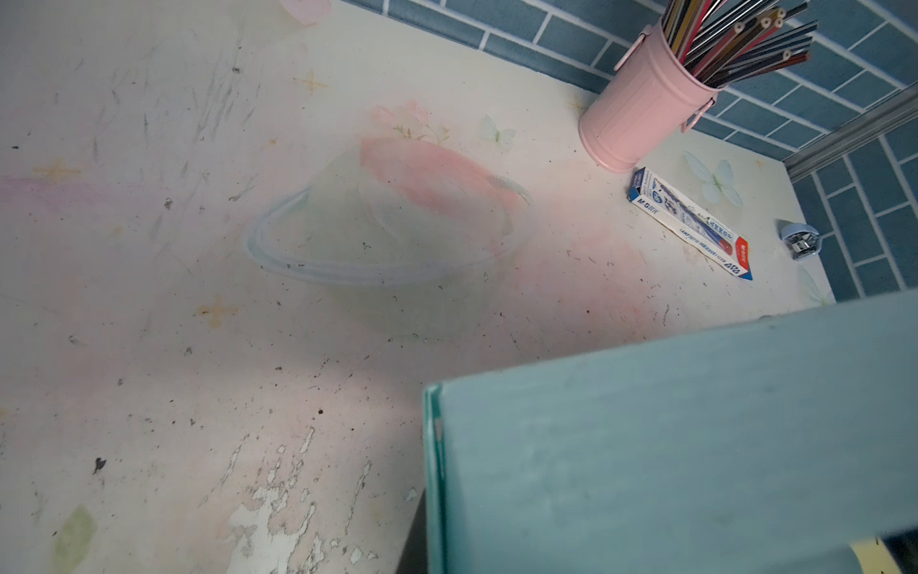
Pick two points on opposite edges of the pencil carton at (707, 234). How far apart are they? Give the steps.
Actual size ≈ 19.3 cm
Endpoints: (632, 179), (748, 265)
Size in pixels = √((748 - 632)² + (265 - 179)²) = 144 px
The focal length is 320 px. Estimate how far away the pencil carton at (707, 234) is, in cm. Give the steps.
Depth = focal length · actual size / size in pixels = 320 · 19.3 / 144 = 42.9 cm
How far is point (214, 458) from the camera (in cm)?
20.5
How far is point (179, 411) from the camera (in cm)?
20.5
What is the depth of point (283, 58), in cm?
30.4
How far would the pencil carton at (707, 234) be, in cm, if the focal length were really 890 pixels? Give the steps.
Depth = focal length · actual size / size in pixels = 890 · 19.3 / 144 = 119.3 cm
